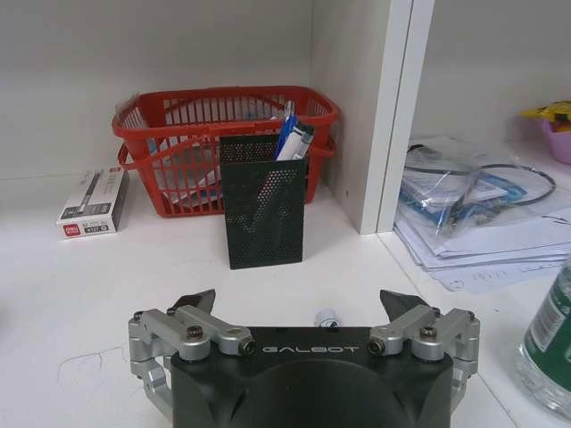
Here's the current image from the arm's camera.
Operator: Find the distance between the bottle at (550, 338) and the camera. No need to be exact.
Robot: 20cm
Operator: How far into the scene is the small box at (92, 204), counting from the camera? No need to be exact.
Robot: 40cm
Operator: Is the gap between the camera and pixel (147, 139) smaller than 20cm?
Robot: nope
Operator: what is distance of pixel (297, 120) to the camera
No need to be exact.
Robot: 33cm
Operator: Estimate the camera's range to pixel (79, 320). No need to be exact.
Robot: 28cm
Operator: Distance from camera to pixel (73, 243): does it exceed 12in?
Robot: yep
